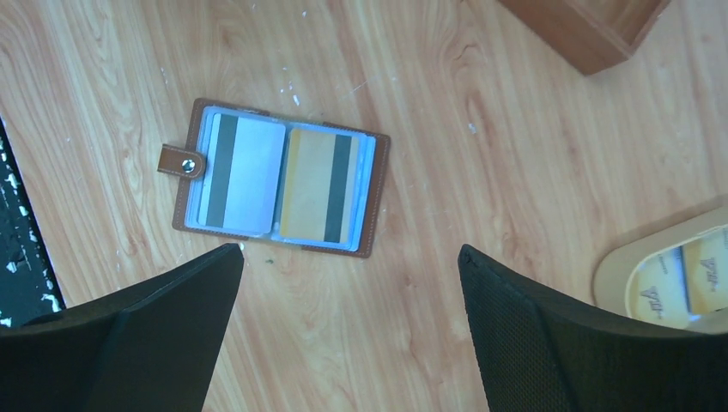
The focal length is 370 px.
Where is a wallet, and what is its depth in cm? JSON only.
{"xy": [279, 173], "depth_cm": 28.6}
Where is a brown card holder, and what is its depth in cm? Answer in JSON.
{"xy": [180, 160], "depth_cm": 27.2}
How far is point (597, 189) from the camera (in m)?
0.341
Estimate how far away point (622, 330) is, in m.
0.064
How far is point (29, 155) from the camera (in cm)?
27.2
